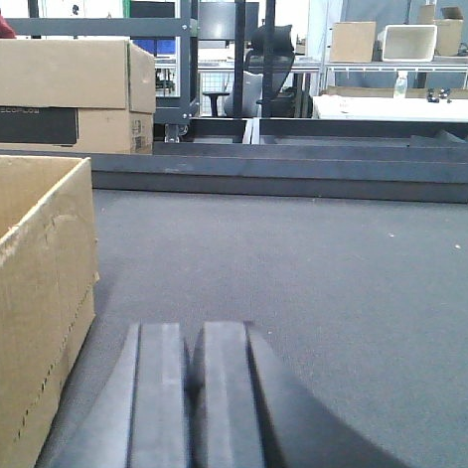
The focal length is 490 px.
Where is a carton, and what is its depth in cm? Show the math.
Position in the image: (35, 94)
Edges: (31, 40), (31, 149)
Size in pixels = 149 - 40 = 109 px
Physical size ~ 22.4 cm
Distance = focal length * physical size / size in pixels = 490 * 22.4 / 109 = 100.7 cm
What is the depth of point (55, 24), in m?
1.514
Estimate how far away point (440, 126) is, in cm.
169.0
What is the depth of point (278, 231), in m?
0.819
